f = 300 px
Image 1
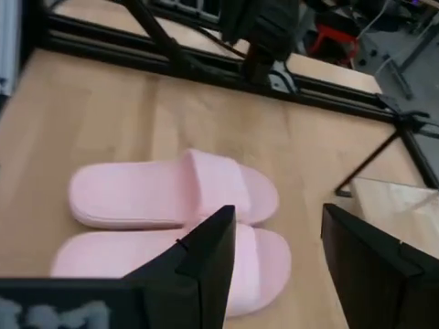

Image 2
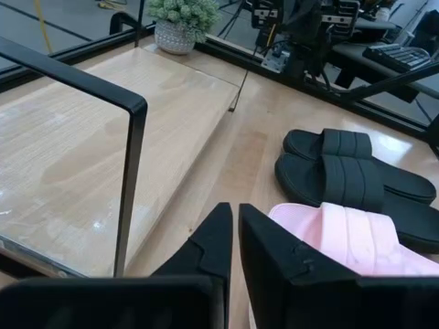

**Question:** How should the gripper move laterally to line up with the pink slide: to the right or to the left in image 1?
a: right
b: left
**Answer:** b

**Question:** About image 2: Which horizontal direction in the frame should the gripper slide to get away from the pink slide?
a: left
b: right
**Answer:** a

